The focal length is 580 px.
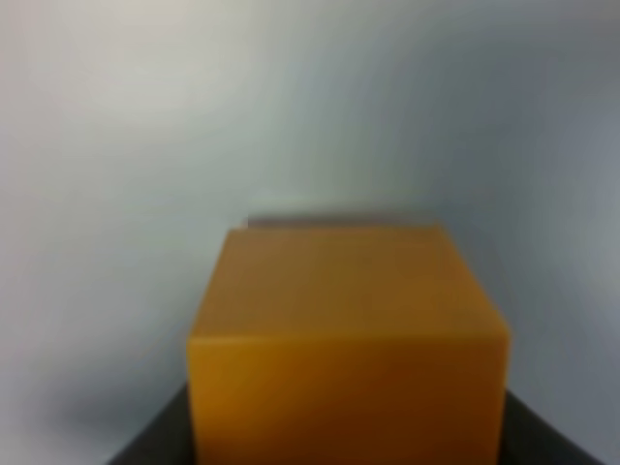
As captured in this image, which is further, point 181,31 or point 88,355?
point 88,355

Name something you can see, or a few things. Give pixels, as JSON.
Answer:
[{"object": "orange cube", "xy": [349, 339]}]

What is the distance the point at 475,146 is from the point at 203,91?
64 millimetres

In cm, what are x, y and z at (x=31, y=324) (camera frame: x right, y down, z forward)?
(-6.8, 2.2, 14.5)

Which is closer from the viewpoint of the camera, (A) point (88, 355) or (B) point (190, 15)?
(B) point (190, 15)

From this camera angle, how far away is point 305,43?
0.13 m

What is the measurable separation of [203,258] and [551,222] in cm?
8.6

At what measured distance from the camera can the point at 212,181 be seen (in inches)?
5.37

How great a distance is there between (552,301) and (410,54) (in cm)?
7.4

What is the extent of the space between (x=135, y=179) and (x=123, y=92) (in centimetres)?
1.9

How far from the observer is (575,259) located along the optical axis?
0.15 m

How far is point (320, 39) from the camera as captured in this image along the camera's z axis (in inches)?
4.99

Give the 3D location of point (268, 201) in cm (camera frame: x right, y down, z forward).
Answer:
(-0.9, -0.8, 13.9)

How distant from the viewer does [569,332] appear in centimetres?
15.6

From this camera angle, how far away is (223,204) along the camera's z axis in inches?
5.45

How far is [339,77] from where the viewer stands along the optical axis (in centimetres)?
12.9

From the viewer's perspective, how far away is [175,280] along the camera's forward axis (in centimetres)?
14.4

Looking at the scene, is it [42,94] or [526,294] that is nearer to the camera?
[42,94]
